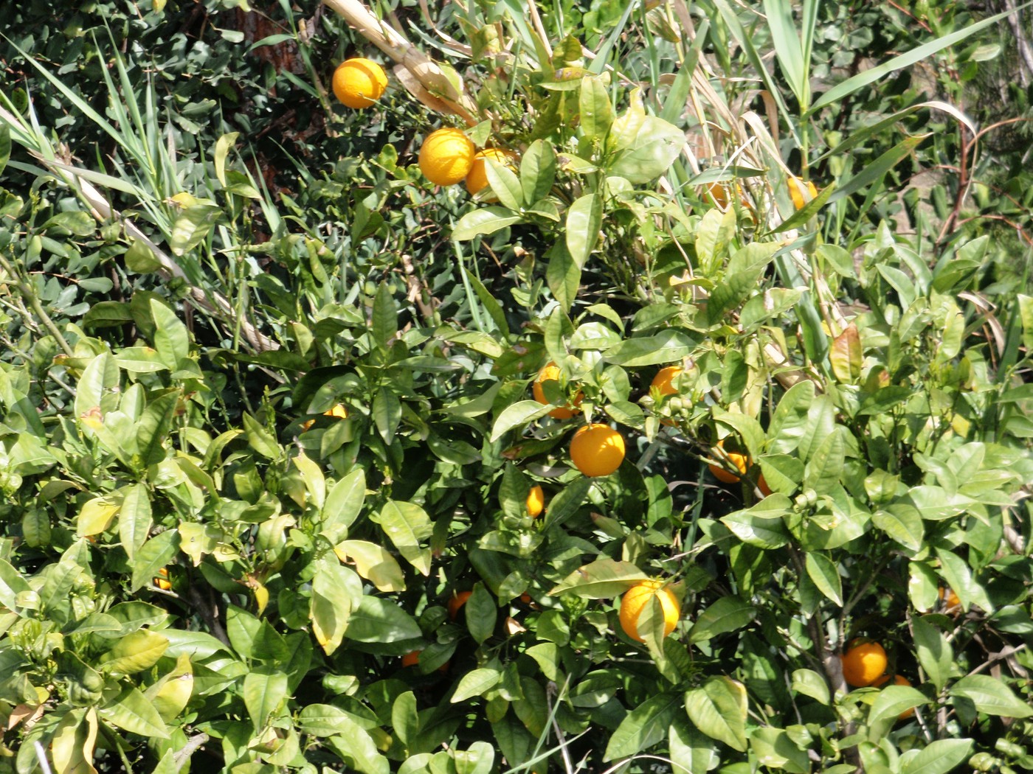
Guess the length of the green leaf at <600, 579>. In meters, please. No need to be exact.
0.1 meters
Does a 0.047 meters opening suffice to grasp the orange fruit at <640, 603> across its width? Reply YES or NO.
NO
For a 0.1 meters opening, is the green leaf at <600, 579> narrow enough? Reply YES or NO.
YES
